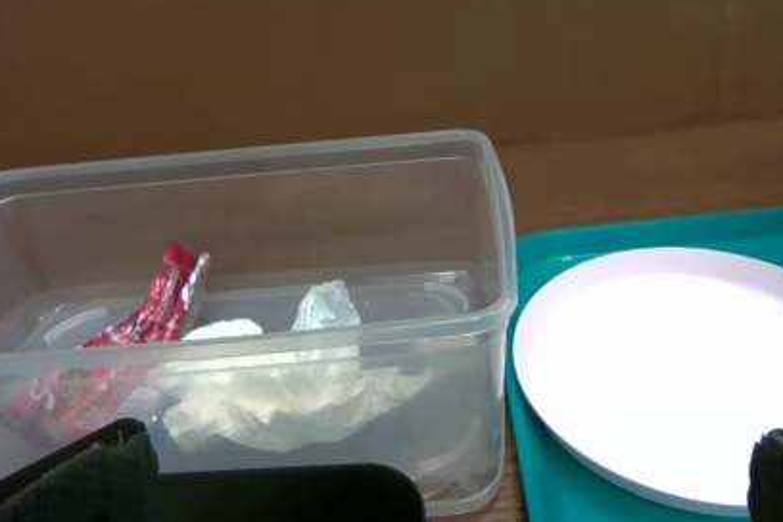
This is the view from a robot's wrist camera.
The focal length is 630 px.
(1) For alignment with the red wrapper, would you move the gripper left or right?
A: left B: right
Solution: A
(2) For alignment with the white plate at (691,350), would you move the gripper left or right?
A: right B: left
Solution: A
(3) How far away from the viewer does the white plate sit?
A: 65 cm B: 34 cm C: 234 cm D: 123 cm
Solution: B
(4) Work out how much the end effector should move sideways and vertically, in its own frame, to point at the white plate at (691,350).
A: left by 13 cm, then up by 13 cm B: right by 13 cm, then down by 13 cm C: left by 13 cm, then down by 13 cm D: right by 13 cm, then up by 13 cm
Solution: B
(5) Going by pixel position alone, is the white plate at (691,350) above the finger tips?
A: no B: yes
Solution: B
